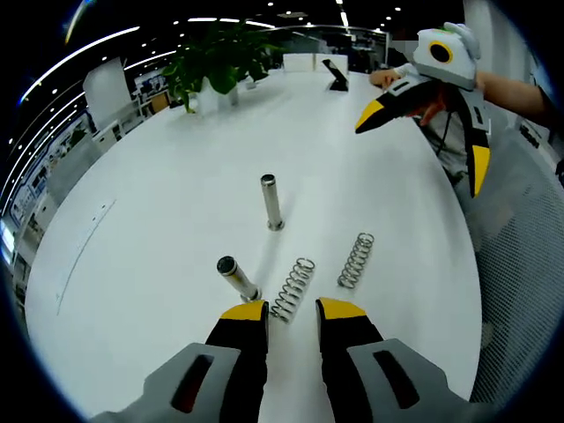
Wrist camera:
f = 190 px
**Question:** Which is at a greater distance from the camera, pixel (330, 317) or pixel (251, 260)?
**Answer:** pixel (251, 260)

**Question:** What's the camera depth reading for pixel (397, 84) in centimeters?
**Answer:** 16.5 cm

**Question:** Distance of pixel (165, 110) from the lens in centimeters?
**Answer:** 73.9 cm

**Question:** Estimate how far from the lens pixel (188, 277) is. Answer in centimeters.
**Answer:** 15.4 cm

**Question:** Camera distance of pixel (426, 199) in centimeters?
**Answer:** 20.0 cm

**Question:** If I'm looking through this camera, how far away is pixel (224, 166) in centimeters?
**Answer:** 26.8 cm

